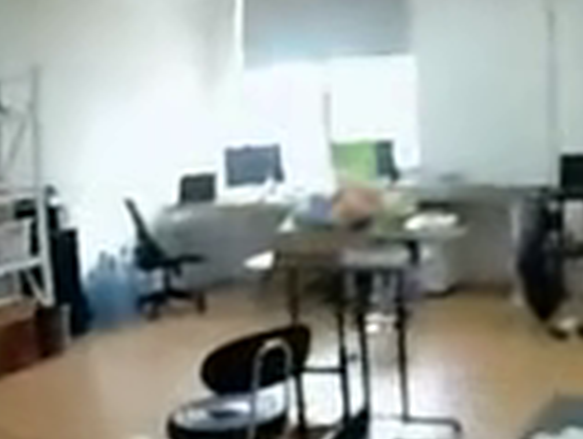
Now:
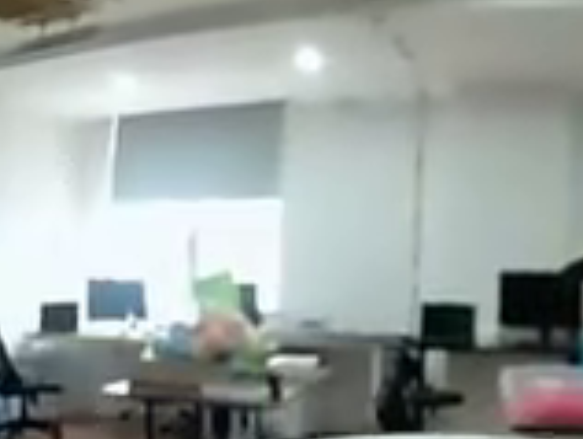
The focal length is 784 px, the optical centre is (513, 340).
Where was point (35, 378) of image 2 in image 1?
[176, 249]
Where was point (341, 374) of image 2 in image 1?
[480, 229]
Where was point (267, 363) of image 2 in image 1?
[405, 227]
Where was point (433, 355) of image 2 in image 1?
[572, 206]
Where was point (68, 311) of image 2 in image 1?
[206, 182]
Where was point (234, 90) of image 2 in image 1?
out of view
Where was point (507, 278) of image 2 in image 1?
out of view
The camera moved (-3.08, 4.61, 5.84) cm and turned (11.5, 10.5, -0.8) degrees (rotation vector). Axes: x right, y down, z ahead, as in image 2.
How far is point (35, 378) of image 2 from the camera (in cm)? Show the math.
In image 1: (176, 249)
Lens distortion: too large to triangulate
Depth: about 453.6 cm
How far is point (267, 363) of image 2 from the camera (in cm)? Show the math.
In image 1: (405, 227)
Lens distortion: too large to triangulate
Depth: about 225.6 cm
